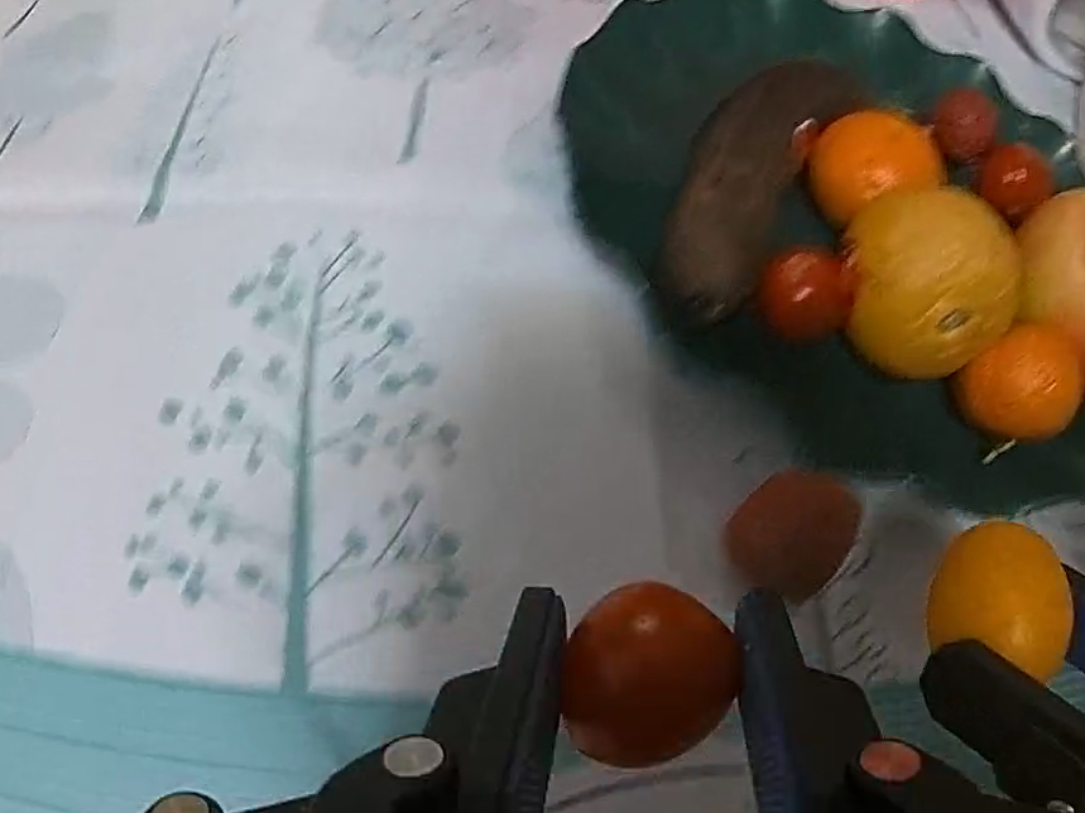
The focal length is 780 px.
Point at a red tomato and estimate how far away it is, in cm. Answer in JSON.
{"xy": [806, 288], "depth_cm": 20.9}
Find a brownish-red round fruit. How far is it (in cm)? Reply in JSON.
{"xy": [652, 669], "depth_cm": 10.9}
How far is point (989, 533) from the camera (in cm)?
14.2
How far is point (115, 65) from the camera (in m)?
0.226
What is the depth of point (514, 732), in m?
0.087
